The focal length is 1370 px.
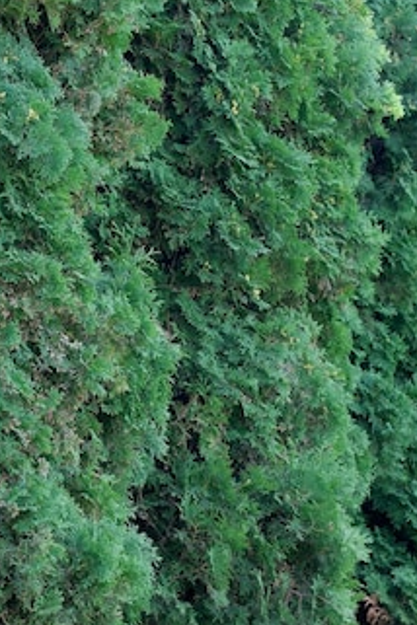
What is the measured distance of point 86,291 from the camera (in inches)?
165

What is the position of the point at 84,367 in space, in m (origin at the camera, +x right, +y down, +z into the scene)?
(-0.37, 0.17, 4.16)

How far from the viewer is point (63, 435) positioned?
13.6 ft

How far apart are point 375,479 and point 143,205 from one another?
2.07 meters

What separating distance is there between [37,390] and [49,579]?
556 millimetres

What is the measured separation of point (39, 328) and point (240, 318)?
1172 mm

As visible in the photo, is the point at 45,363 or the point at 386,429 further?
the point at 386,429

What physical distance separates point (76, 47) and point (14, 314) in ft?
2.91

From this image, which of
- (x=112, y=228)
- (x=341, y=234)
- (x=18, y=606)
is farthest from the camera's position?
(x=341, y=234)

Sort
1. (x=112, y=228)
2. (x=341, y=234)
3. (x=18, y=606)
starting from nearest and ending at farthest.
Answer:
(x=18, y=606)
(x=112, y=228)
(x=341, y=234)

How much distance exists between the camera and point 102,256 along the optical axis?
15.1 ft

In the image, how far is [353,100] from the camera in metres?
5.55

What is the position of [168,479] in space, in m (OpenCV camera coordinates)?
(-0.14, 0.58, 4.77)

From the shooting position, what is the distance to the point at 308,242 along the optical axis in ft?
17.5

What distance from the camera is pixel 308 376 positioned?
16.8 ft

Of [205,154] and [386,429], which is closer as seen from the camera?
[205,154]

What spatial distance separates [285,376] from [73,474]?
112cm

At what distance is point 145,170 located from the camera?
488 cm

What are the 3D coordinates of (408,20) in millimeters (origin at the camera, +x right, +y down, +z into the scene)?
(942, -1375, 6539)

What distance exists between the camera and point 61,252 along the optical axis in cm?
415

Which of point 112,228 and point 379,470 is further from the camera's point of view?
point 379,470

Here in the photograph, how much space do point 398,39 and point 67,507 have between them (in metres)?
3.42

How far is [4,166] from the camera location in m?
4.01
